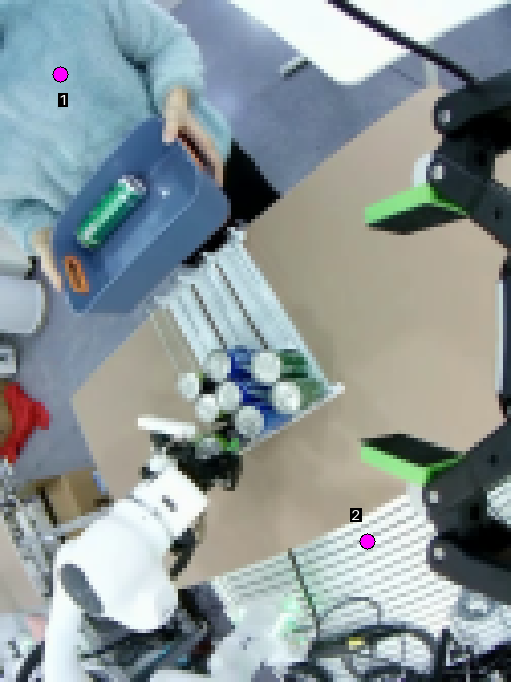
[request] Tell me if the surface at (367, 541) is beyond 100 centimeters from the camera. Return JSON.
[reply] {"value": false}
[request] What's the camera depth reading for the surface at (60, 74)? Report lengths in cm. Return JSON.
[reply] {"value_cm": 41.1}
